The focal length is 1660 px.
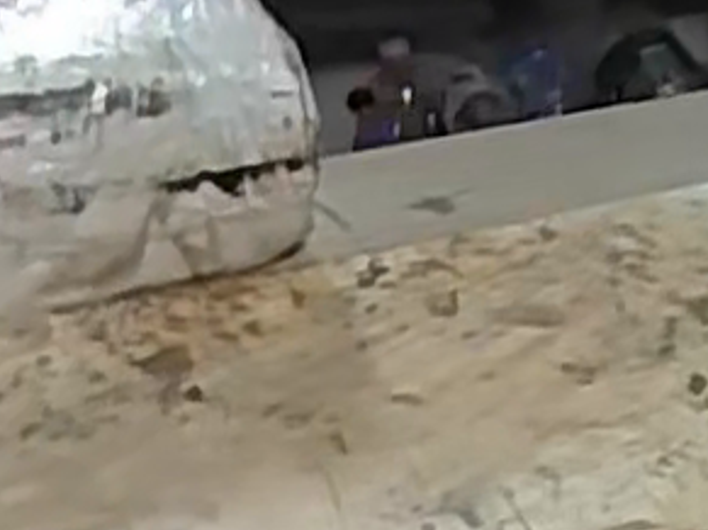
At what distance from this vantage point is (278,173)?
2.325ft

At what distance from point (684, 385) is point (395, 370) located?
11.5 centimetres

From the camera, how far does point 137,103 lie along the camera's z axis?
0.673 metres

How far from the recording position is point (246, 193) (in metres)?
0.710

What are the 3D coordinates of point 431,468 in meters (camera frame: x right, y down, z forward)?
(0.029, 0.075, 0.607)

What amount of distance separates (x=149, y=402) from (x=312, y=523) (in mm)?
98

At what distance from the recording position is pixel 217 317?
0.703 metres

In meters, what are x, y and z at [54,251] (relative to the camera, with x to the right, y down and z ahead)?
(-0.122, -0.005, 0.690)

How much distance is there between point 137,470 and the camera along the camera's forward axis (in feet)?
2.014

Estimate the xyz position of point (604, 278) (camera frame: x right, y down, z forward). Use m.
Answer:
(0.108, 0.006, 0.710)

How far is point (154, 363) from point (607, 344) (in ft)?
0.603

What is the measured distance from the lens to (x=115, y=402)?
25.83 inches

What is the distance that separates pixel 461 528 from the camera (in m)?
0.577

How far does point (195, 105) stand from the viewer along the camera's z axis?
692mm

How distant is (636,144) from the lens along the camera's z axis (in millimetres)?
866
